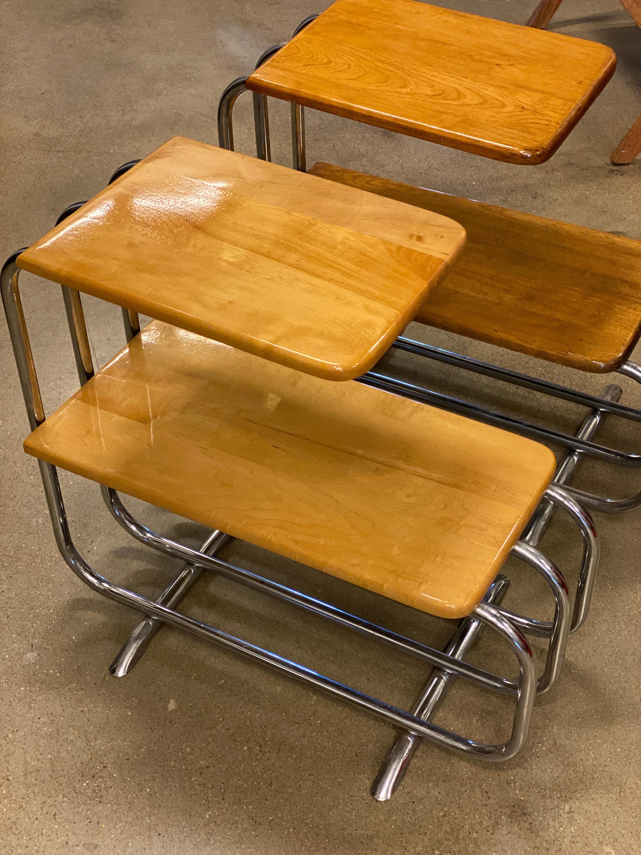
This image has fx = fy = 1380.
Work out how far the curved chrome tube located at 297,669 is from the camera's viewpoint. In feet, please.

5.0

